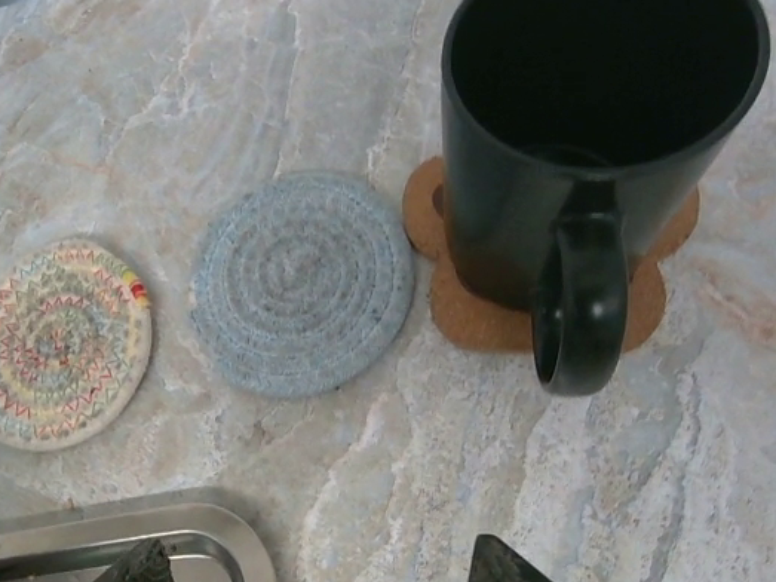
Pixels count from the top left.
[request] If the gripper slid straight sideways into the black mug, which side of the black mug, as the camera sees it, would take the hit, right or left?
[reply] Left.
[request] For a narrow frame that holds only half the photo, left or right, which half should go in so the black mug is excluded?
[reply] Left.
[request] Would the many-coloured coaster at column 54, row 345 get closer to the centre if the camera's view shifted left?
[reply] Yes.
